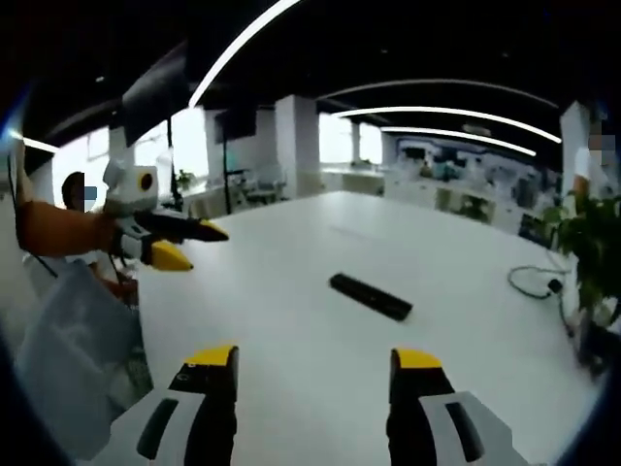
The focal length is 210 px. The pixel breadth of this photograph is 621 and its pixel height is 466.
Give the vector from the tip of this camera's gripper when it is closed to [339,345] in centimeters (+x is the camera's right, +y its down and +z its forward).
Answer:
(2.3, 6.8, 11.3)

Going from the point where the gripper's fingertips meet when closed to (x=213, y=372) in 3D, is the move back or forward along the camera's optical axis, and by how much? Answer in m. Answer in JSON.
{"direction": "back", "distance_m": 0.052}

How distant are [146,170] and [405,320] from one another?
0.418 meters

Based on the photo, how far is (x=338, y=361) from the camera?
21.8cm

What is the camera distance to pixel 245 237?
58.7 cm

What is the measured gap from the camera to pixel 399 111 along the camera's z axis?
3837 mm

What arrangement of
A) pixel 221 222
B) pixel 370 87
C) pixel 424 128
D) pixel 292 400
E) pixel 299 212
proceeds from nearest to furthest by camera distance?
pixel 292 400, pixel 221 222, pixel 299 212, pixel 370 87, pixel 424 128

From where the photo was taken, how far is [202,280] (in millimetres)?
377

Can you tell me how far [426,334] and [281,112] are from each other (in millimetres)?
4452

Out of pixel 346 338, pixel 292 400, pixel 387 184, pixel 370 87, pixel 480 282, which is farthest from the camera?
pixel 370 87

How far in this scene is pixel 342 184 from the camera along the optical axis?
3.451 metres

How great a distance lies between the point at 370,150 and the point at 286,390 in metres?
5.441

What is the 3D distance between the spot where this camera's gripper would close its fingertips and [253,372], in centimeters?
13.9

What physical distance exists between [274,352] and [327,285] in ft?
0.542

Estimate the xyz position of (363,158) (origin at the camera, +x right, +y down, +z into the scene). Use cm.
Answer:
(128.7, -226.1, 472.0)

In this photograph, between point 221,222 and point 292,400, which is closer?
point 292,400

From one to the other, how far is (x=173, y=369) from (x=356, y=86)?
4446 millimetres

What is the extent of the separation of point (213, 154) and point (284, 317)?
3.887 metres

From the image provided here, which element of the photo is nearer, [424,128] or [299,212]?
[299,212]

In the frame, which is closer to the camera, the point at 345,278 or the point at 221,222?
the point at 345,278

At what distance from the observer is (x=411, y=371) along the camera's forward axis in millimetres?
75

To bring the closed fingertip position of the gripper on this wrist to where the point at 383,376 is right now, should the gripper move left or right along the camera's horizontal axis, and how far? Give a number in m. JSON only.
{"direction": "right", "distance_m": 0.070}

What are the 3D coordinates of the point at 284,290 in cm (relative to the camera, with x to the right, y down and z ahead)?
(-4.8, 7.4, 35.1)

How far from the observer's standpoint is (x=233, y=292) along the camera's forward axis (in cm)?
34.2

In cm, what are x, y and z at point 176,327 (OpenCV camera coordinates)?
(-21.1, 12.3, 25.1)

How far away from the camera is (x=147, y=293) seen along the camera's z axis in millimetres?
319

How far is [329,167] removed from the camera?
14.012 feet
